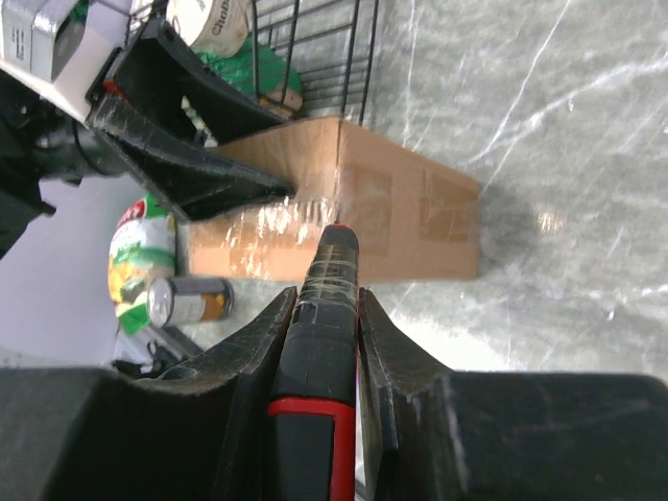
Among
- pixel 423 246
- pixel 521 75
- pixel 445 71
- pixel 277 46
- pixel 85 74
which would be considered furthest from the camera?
pixel 277 46

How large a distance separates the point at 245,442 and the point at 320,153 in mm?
203

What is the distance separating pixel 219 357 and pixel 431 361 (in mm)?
44

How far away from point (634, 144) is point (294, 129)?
0.911 feet

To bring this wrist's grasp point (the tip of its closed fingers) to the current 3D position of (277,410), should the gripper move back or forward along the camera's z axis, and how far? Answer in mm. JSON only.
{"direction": "back", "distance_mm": 65}

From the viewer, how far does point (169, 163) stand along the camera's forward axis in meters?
0.263

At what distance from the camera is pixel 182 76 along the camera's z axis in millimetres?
277

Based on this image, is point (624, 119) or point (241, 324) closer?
point (624, 119)

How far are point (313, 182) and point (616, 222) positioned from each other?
0.849 ft

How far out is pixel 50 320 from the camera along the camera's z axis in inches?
32.67

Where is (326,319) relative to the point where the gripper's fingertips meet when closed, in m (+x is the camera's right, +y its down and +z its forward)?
(0.001, 0.000, -0.041)

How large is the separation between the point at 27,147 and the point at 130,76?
0.102 m

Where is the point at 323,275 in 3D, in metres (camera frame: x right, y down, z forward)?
(-0.006, 0.008, 0.129)

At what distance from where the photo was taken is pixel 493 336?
395 mm

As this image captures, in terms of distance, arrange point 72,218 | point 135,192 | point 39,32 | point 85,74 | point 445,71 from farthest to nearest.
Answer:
point 135,192 → point 72,218 → point 445,71 → point 85,74 → point 39,32

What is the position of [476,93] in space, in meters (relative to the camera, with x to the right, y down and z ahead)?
(0.139, -0.160, 0.422)

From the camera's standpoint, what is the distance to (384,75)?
0.500 meters

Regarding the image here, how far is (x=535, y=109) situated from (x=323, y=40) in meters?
0.323

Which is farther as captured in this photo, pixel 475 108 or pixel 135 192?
pixel 135 192

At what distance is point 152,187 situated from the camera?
26.2cm

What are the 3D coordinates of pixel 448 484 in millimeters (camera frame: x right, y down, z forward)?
(9, 21, 36)

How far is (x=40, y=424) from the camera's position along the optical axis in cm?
3.1

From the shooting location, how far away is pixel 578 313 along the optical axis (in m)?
0.349

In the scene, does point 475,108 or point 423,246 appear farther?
point 475,108

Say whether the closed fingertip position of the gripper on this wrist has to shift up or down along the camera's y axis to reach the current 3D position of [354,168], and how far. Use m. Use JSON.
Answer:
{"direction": "up", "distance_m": 0.067}

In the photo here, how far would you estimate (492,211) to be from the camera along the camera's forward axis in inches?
15.91

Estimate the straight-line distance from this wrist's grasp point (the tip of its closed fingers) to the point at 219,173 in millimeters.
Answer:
152
